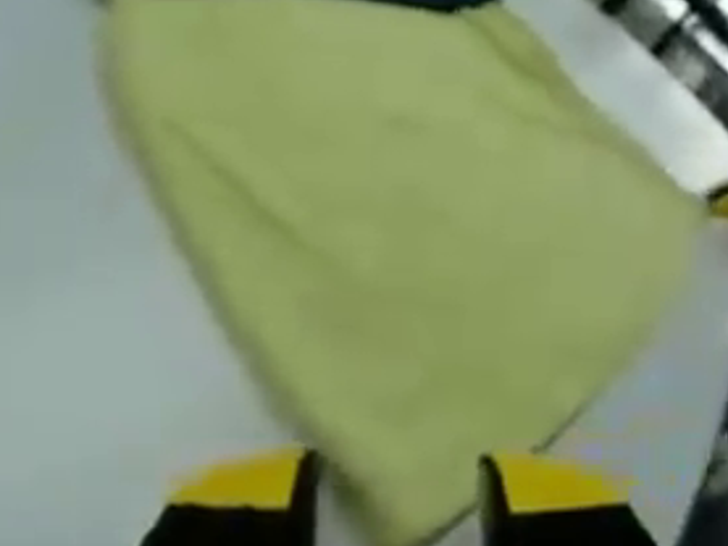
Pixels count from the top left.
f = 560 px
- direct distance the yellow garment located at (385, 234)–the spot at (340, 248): 0.021 m
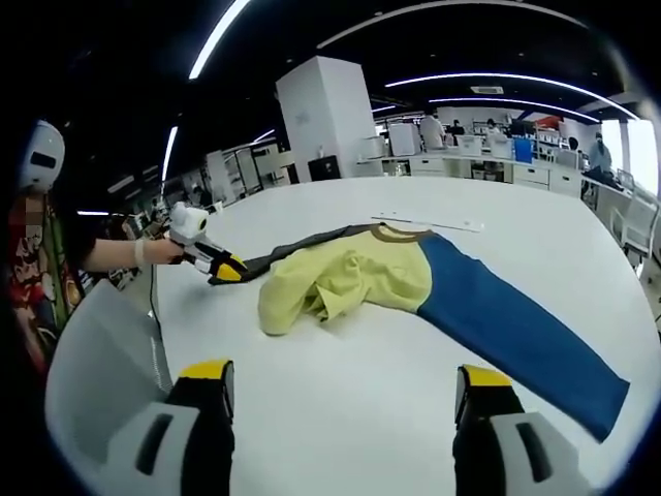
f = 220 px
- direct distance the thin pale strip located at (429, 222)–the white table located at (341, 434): 0.467 m
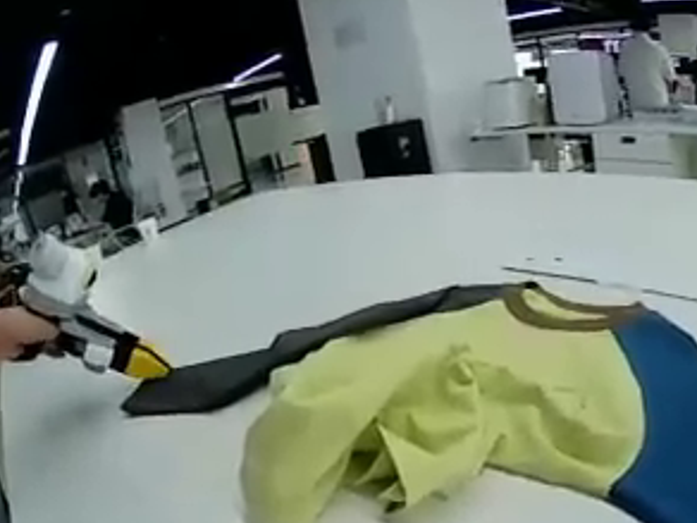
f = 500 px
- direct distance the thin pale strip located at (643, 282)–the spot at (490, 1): 3.347 m
